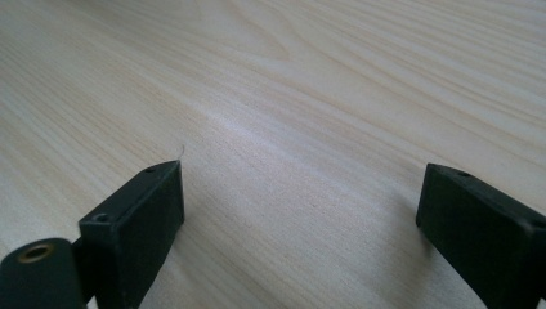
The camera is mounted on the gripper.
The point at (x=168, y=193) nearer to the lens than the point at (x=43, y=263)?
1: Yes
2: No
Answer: 2
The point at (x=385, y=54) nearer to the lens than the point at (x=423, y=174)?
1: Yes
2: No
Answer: 2
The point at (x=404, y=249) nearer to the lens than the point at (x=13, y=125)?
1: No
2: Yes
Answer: 2
